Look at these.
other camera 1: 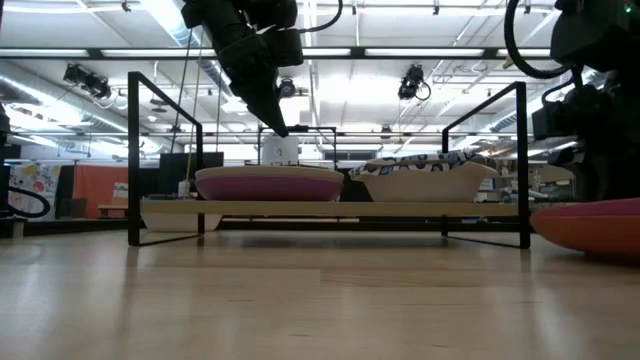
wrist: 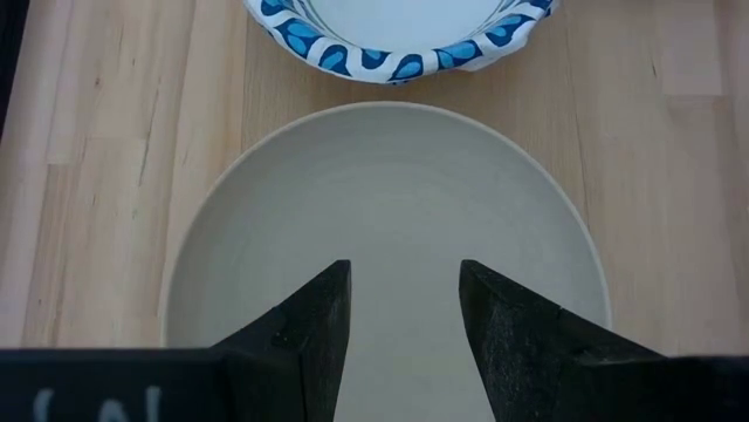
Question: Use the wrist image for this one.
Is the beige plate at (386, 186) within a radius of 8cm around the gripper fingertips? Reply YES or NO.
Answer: NO

